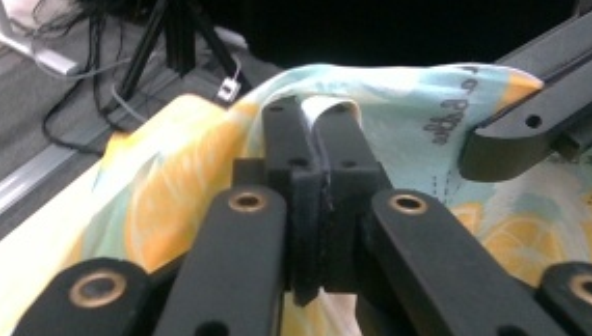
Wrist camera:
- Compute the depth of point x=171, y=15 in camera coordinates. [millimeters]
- About 1520 millimeters.
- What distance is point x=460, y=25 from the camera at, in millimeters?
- About 1191 millimeters.
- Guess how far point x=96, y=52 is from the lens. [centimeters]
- About 166.8 centimeters.
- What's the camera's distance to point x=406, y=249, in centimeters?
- About 6.9 centimeters.
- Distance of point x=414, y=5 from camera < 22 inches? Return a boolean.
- False
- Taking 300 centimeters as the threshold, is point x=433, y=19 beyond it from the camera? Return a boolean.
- False
